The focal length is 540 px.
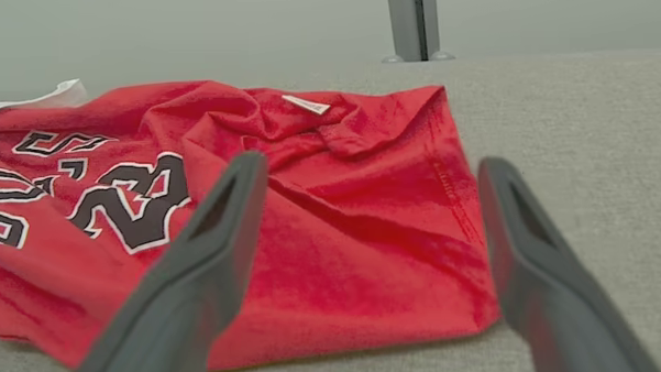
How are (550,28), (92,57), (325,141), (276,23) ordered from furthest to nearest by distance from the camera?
(92,57), (276,23), (550,28), (325,141)

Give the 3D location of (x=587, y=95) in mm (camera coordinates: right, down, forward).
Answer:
(169, -60, 336)

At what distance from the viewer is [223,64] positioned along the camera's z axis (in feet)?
2.66

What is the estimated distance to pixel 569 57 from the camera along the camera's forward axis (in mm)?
402

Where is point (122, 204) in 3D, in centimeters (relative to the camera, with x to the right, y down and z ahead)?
(-10.9, 0.9, 29.2)

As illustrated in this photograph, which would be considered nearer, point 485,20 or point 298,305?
point 298,305

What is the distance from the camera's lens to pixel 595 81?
0.35m

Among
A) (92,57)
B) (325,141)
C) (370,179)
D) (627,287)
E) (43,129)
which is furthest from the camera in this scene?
(92,57)

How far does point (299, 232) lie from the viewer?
235 mm

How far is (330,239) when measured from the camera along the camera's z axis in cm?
23.1

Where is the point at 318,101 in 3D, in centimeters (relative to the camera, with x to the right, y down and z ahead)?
(-0.8, -5.3, 33.1)

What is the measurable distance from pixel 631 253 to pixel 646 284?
17mm

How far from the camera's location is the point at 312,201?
0.26m

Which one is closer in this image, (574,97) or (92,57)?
(574,97)

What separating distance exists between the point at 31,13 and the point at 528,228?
3.129 feet

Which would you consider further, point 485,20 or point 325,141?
point 485,20

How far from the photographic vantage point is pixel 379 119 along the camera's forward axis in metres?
0.33

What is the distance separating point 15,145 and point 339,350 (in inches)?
11.15

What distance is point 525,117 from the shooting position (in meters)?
0.32

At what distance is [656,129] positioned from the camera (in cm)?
28.9

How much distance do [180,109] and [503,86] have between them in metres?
0.22

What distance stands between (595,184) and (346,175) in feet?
0.41

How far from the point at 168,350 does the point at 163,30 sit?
813 millimetres
